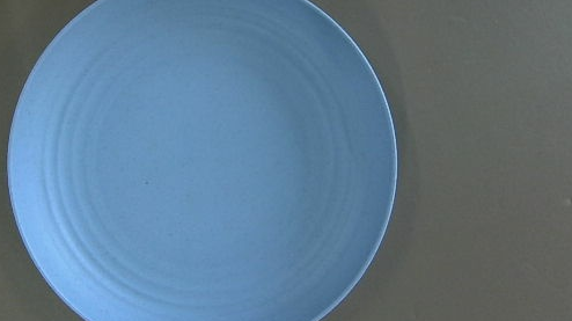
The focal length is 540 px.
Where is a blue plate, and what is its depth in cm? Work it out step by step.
Pixel: (203, 154)
Endpoints: (8, 163), (396, 163)
Apparent size = 396 - 8 = 388 px
Real size ≈ 23.1 cm
Depth = focal length * real size / apparent size = 540 * 23.1 / 388 = 32.1 cm
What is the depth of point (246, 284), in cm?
33.4
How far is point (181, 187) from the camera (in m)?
0.335
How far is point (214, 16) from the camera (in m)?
0.331
